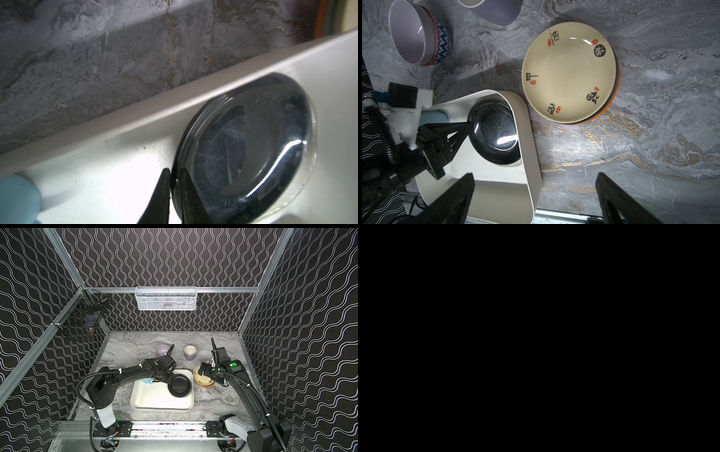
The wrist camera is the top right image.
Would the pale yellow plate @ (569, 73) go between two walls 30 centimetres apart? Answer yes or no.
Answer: yes
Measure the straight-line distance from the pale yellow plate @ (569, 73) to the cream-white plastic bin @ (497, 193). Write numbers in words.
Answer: thirty-three centimetres
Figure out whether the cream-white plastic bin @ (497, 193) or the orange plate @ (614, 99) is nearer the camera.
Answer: the orange plate
